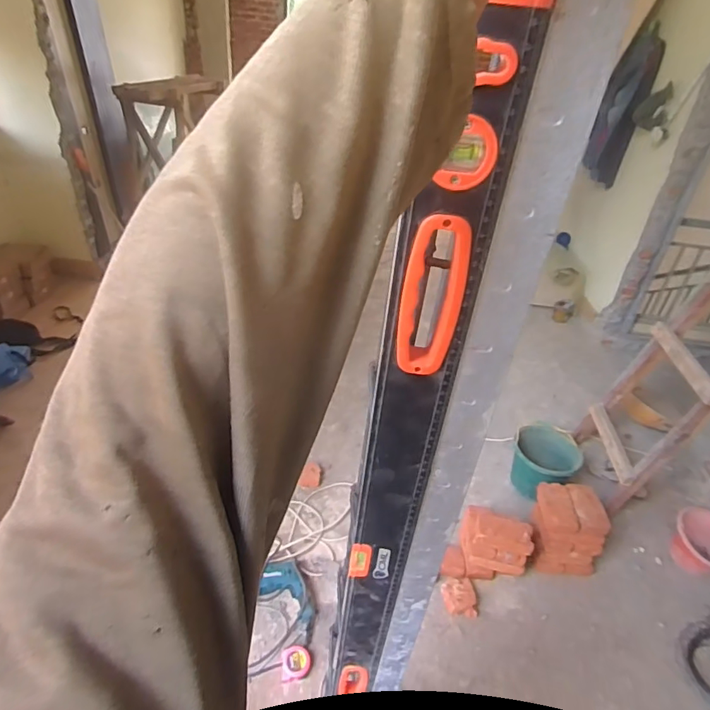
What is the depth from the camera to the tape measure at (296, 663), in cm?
147.0
